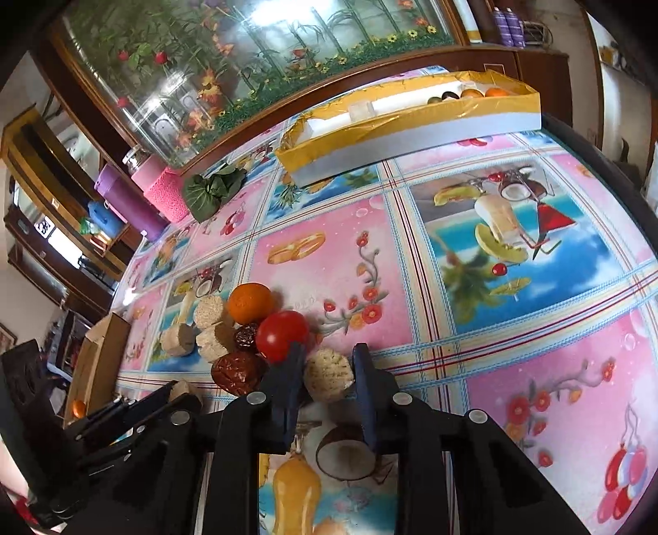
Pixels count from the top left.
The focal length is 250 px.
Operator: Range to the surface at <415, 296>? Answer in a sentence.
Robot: The photo places the surface at <415, 296> at a depth of 134 mm.
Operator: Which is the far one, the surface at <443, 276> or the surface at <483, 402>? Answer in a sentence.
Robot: From the camera's viewpoint, the farther of the surface at <443, 276> and the surface at <483, 402> is the surface at <443, 276>.
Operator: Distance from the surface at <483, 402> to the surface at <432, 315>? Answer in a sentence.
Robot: Measured point to point, the surface at <432, 315> and the surface at <483, 402> are 53 mm apart.
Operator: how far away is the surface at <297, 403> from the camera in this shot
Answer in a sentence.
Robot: The depth of the surface at <297, 403> is 85 mm.
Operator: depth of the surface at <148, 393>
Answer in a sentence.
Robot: The photo places the surface at <148, 393> at a depth of 194 mm.
